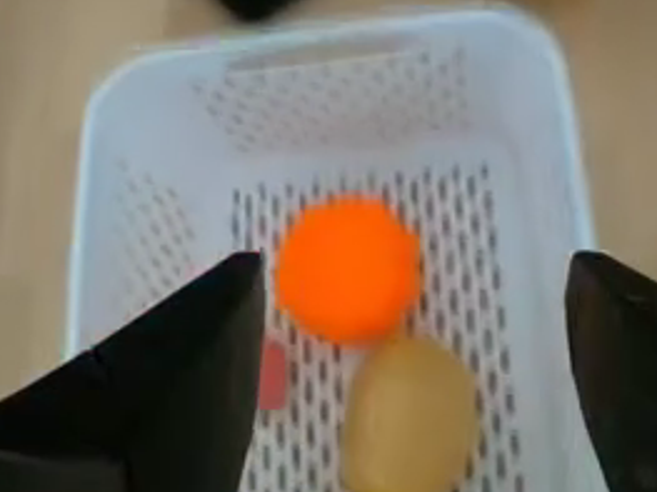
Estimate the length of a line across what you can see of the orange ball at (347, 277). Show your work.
Physical span ≈ 5.1 cm
Edge pixels: (347, 196), (347, 345)
Span in the image = 345 - 196 = 149 px
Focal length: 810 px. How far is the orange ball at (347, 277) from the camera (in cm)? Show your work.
Depth = focal length × physical span / span in the image = 810 × 5.1 / 149 = 27.7 cm
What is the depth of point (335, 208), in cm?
28.2
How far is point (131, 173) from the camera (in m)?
0.274
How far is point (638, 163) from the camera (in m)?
0.308
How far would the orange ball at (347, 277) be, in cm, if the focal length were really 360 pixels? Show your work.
Depth = focal length × physical span / span in the image = 360 × 5.1 / 149 = 12.3 cm
